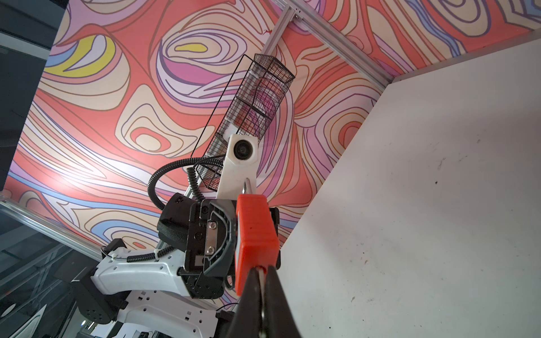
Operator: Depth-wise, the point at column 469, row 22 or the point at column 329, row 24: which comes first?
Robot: the point at column 469, row 22
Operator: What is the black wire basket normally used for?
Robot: It is normally used for holding or storing items.
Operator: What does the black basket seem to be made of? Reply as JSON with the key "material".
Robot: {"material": "metal wire"}
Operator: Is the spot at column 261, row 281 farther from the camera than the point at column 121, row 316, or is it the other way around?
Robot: the point at column 121, row 316
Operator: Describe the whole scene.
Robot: A tilted view shows a plain, pale flat surface on the right with a few small marks on it. On the left is robotic equipment with white, black and orange parts and a black ribbed hose. Behind it are a wire basket, metal rails and a colourful backdrop of swirling patterns.
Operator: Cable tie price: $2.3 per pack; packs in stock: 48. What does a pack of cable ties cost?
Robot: A pack of cable ties costs $2.3.
